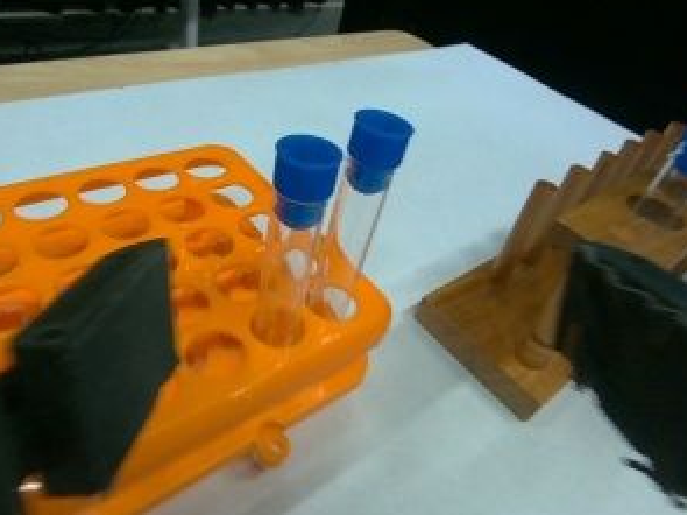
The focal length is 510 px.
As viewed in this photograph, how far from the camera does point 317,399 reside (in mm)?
178

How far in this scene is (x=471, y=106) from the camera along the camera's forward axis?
0.46m

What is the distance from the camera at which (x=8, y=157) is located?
0.27m

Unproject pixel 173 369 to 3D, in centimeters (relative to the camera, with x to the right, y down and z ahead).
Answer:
(-3.1, 2.0, 9.1)

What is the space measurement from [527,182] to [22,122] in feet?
1.11

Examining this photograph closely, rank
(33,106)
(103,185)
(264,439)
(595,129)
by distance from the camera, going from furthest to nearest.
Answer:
(595,129) → (33,106) → (103,185) → (264,439)

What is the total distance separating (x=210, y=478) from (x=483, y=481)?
0.10m

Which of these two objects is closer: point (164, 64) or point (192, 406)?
point (192, 406)

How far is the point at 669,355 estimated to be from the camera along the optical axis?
0.234ft

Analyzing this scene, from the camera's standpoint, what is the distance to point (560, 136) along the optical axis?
1.470ft

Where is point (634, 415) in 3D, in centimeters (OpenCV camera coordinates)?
(4.4, 2.4, 7.8)

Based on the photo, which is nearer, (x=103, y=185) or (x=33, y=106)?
(x=103, y=185)

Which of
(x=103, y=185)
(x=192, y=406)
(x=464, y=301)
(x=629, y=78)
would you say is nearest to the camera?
(x=192, y=406)

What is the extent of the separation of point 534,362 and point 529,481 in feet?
0.15

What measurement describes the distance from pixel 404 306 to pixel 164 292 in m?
0.18

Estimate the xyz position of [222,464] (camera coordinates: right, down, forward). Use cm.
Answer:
(-3.9, 6.6, 16.0)

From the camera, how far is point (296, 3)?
2.46 m

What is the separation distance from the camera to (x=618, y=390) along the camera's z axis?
82mm

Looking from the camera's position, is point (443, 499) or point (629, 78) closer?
point (443, 499)

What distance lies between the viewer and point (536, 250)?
26.6 centimetres

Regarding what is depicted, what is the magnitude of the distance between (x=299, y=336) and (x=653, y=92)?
96.7cm

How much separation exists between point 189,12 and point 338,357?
1754mm

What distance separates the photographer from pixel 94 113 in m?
0.32
